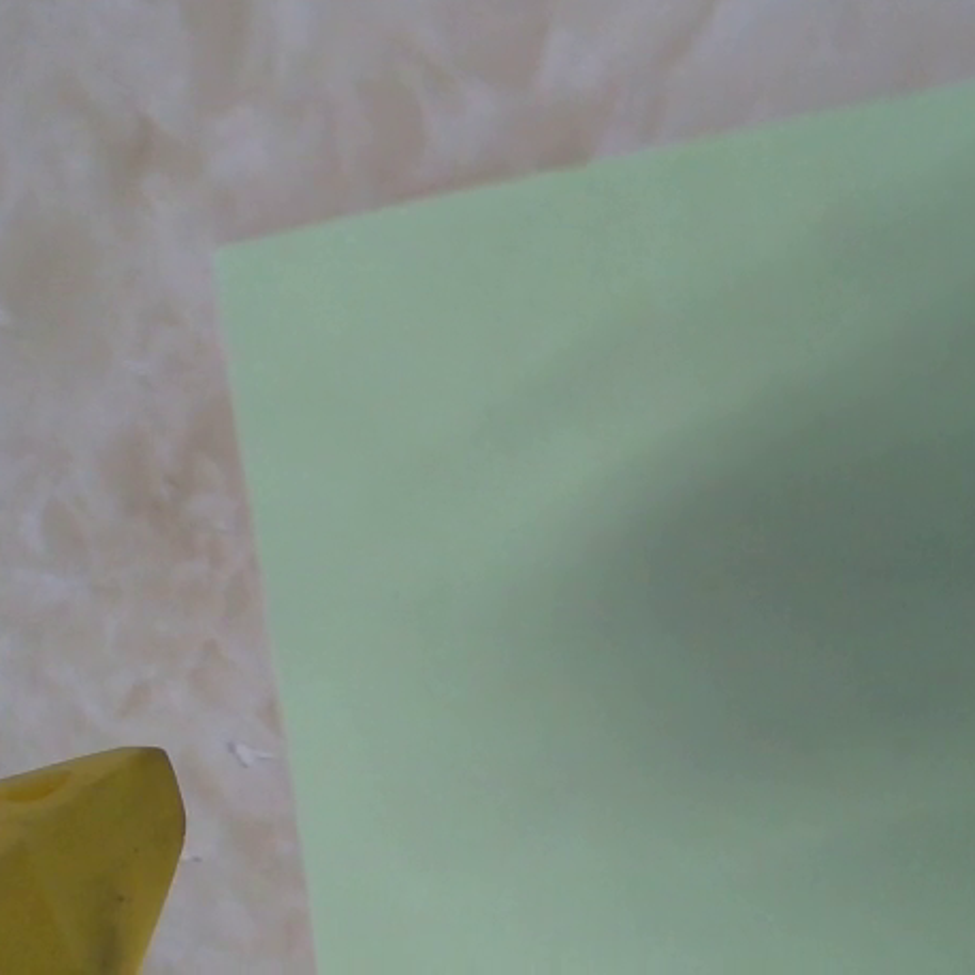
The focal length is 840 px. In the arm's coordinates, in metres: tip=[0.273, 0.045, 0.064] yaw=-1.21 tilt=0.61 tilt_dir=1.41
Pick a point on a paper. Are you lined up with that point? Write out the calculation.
Paper: at (758, 592)
Where the gripper would land if lowered vertically: (764, 636)
Error right in the picture: about -0.001 m
Error up in the picture: about 0.008 m
Picture right, in the arm's axes = (cos(yaw), sin(yaw)) = (cos(-1.21), sin(-1.21)) = (0.353, -0.936)
Picture up, in the arm's axes = (-sin(yaw), cos(yaw)) = (0.936, 0.353)
Move = error right * picture right + error up * picture up = -0.001 * (0.353, -0.936) + 0.008 * (0.936, 0.353) = (0.007, 0.004) m
Goal = tip + move = (0.273, 0.045) + (0.007, 0.004) = (0.280, 0.049) m
Distance to move = sqrt(0.007^2 + 0.004^2) = 0.008 m
Lined up (within 0.02 m)? 0.008 < 0.02, so yes
